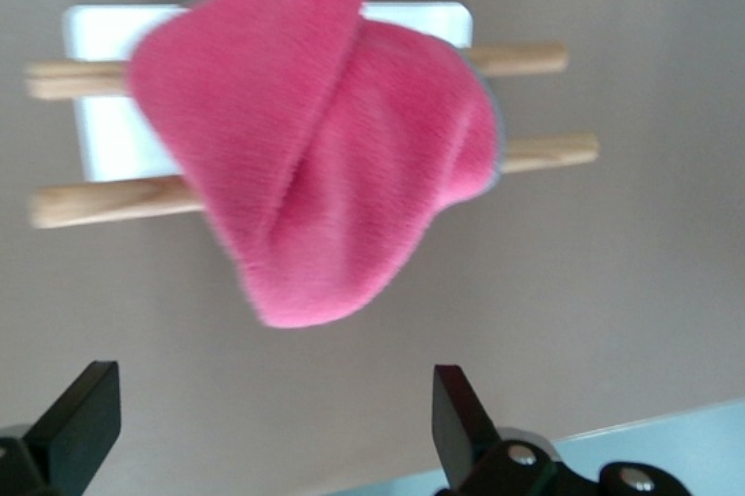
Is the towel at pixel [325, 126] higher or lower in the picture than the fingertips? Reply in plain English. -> In the picture, the towel at pixel [325, 126] appears higher than the fingertips.
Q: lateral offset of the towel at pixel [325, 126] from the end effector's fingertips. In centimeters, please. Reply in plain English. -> Probably 1.4 centimetres to the right.
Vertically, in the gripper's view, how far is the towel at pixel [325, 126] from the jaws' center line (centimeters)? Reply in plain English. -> That's 7.6 centimetres up, gripper frame.
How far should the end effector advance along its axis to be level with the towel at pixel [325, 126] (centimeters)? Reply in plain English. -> 0.9 centimetres.
